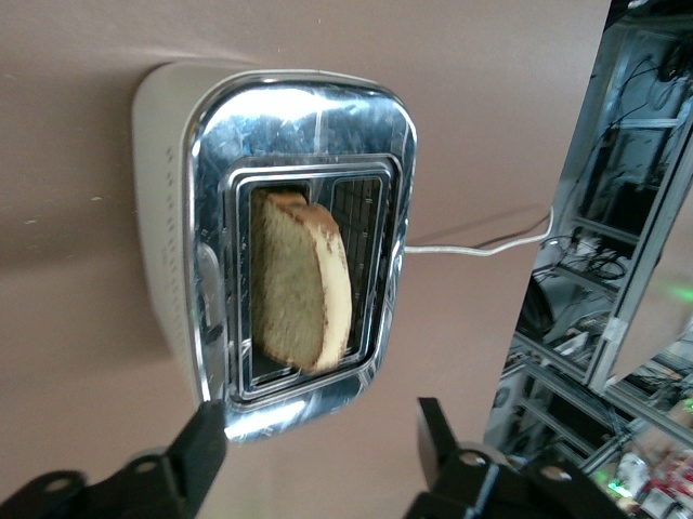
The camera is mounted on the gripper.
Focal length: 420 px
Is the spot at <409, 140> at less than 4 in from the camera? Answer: no
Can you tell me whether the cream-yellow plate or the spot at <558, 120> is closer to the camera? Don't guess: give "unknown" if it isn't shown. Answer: unknown
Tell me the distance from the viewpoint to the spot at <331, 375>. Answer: 12.2 in
